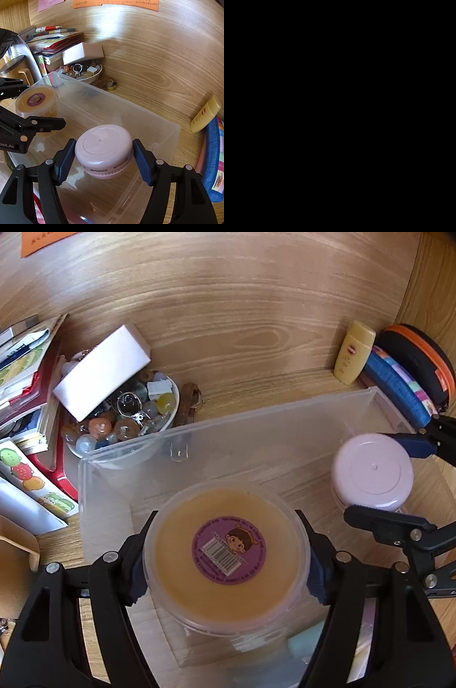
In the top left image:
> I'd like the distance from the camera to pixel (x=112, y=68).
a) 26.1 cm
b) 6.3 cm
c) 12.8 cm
a) 26.1 cm
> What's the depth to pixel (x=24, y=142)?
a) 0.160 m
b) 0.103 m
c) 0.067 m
c) 0.067 m
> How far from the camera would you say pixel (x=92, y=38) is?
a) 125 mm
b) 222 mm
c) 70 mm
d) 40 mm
b) 222 mm
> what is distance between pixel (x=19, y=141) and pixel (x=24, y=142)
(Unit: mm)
5 mm
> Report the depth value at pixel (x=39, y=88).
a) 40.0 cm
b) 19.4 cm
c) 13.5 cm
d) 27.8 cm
c) 13.5 cm
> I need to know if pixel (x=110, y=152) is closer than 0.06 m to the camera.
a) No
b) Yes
a) No
